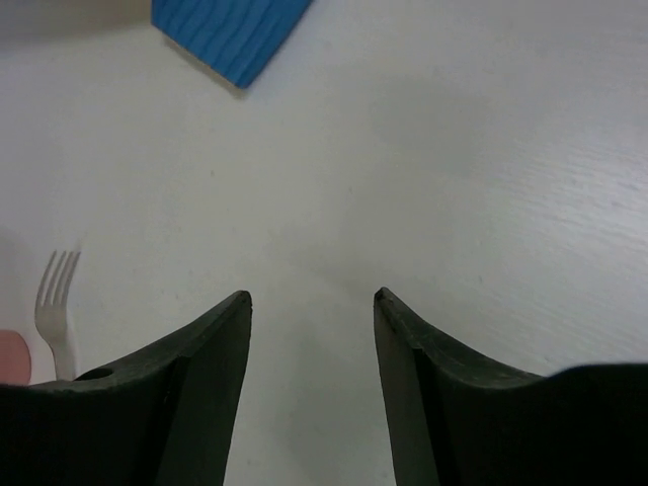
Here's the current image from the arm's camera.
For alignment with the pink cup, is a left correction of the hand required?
yes
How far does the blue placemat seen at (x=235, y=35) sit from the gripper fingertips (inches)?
6.8 inches
